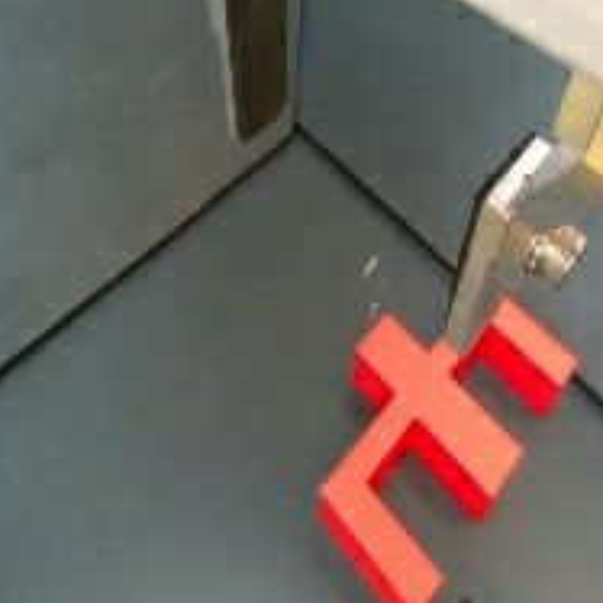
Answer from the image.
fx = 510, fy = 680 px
Query: Estimate the distance between the camera and pixel column 575, row 140. A rough figure will do. Tell me briefly.
Result: Somewhere near 10 cm.
Query: Depth reading at pixel column 24, row 546? A rough figure will do. Tell me briefly.
Result: Roughly 29 cm from the viewpoint.
Query: How far from pixel column 143, row 420 is pixel column 343, row 169? A rough figure will do. Tell me briefly.
Result: Close to 22 cm.
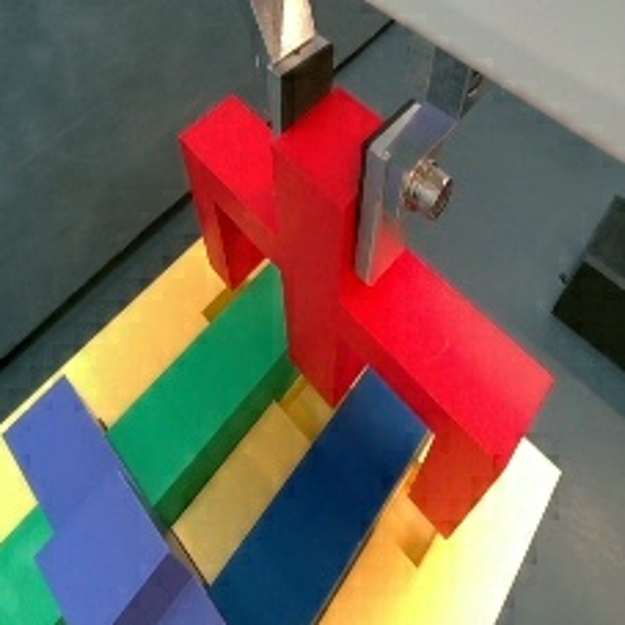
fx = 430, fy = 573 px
Query: Estimate the distance between the camera and pixel column 524, row 406. A rough figure will do. Tell me briefly.
Result: Somewhere near 13 cm.
Query: Depth reading at pixel column 469, row 323? A rough figure will do. Tell me briefly.
Result: Roughly 14 cm from the viewpoint.
Query: How far from pixel column 469, row 323 is pixel column 505, row 513? A rough figure will do. Tell me briefly.
Result: Close to 11 cm.
